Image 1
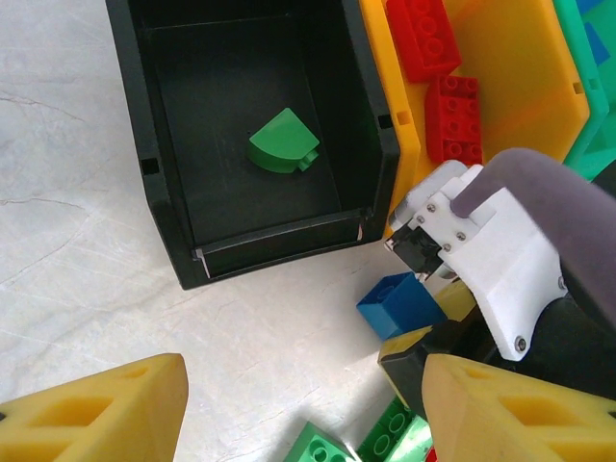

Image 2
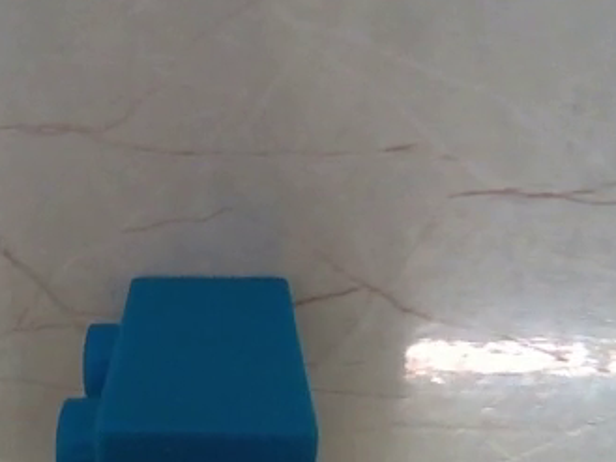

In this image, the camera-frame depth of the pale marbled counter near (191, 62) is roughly eight centimetres.
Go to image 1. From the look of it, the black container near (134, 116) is sixteen centimetres from the camera.
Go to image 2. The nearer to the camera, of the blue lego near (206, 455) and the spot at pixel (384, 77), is the blue lego near (206, 455).
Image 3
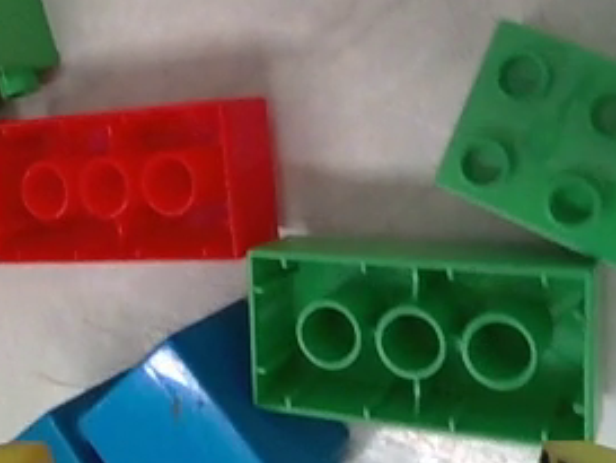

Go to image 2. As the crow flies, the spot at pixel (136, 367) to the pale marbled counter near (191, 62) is three centimetres.
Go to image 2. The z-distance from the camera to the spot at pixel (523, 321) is ten centimetres.
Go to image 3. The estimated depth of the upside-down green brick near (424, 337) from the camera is seventeen centimetres.
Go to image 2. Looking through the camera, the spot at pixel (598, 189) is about nine centimetres away.
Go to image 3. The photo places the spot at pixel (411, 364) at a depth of seventeen centimetres.
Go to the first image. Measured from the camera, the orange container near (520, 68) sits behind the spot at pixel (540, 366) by ten centimetres.
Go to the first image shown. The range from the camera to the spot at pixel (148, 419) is seven centimetres.
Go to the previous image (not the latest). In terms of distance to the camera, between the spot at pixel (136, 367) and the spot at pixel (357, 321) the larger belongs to the spot at pixel (357, 321).
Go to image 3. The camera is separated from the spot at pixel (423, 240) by eighteen centimetres.
